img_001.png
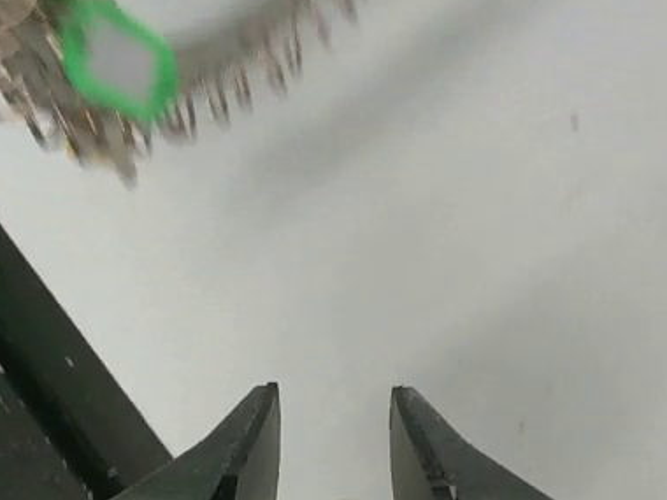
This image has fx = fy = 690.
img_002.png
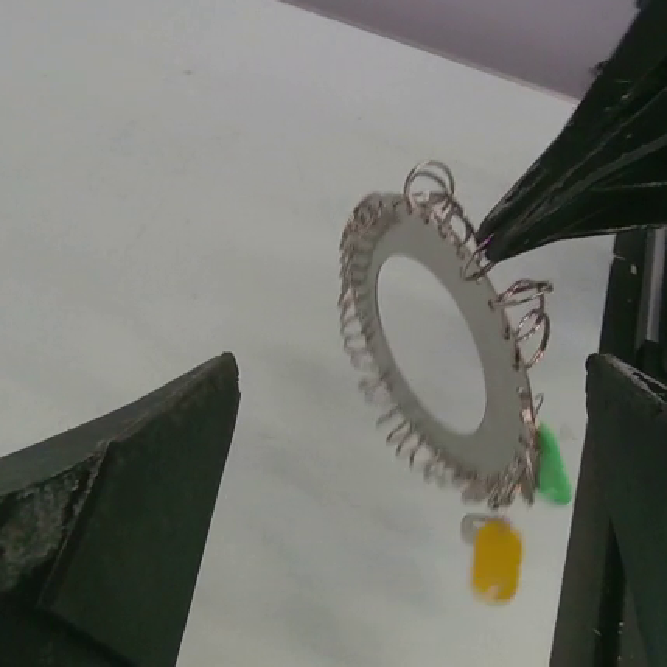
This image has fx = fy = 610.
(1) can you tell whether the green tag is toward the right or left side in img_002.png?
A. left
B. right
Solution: B. right
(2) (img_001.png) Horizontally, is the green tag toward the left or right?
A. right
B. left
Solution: B. left
